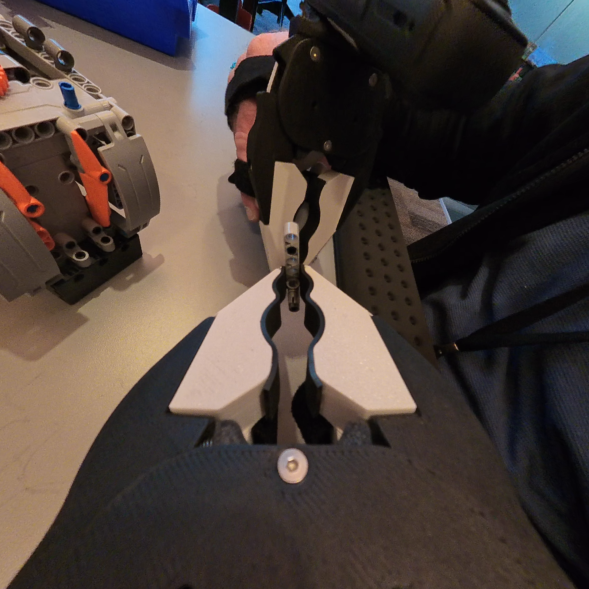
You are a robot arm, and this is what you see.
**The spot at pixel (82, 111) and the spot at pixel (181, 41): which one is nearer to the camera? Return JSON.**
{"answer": "spot at pixel (82, 111)"}

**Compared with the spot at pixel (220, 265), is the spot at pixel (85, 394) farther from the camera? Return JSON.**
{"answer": false}

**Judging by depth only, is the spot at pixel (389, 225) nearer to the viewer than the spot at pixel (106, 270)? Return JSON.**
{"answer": false}

